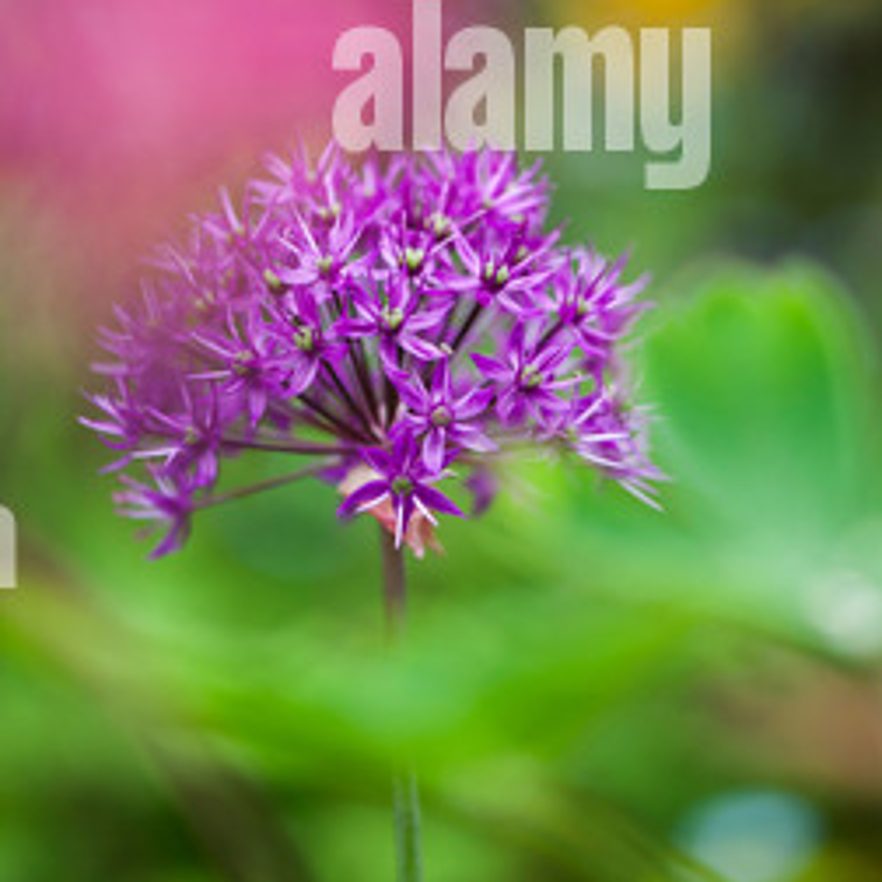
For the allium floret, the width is 6.4 cm.
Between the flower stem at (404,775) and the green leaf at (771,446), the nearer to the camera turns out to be the flower stem.
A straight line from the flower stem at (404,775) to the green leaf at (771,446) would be 13.0 cm long.
